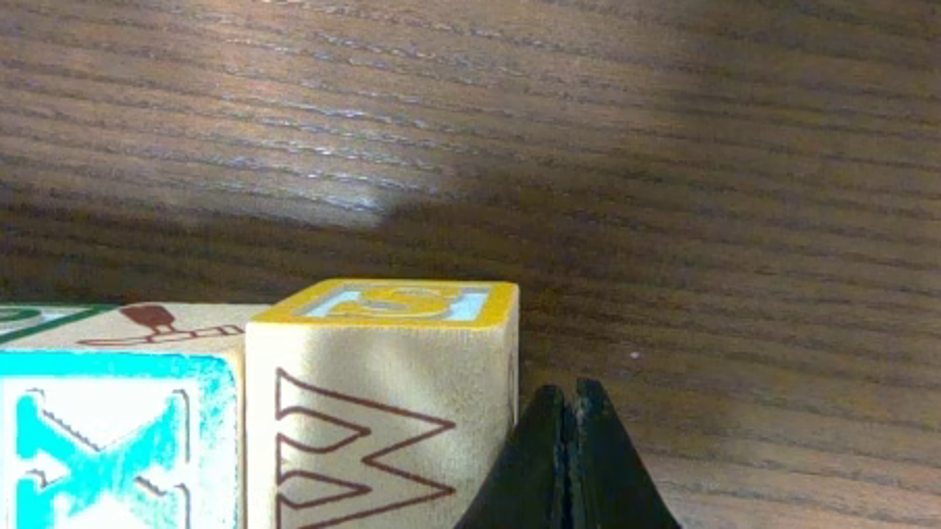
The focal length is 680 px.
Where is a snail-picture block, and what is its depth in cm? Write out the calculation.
Position in the image: (379, 359)
Opposite edges: (248, 424), (511, 424)
Apparent span = 511 − 248 = 263 px
True span ≈ 3.0 cm
Distance from the camera = focal length × true span ÷ apparent span = 680 × 3.0 ÷ 263 = 7.8 cm
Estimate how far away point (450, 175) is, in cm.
10.6
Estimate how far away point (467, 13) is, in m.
0.10
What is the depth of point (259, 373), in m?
0.08
